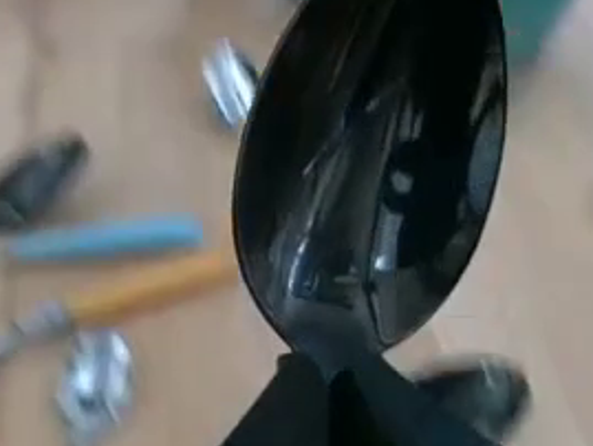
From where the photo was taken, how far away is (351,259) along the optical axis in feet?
0.369

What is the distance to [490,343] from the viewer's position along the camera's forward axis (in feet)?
1.051

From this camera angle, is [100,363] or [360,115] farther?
[100,363]

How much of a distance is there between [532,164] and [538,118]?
1.81 inches

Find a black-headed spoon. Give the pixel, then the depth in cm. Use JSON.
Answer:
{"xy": [371, 162], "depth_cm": 11.1}

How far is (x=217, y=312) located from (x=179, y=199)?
0.075m

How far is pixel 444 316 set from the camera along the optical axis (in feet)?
1.080

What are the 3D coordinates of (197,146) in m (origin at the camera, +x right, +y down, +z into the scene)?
(-0.056, -0.042, 0.399)

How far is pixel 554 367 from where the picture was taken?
0.314m

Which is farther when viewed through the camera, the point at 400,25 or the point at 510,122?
the point at 510,122

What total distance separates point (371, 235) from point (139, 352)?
0.211 m

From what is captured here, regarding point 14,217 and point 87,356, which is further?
point 14,217

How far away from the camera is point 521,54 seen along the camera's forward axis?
45.7cm

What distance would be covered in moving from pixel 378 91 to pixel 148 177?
0.928 feet

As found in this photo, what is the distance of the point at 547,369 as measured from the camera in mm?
313

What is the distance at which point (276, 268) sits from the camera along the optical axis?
0.110m

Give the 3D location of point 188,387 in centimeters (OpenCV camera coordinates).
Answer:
(-4.5, 6.8, 29.0)

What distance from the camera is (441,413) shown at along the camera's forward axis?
8.4 centimetres
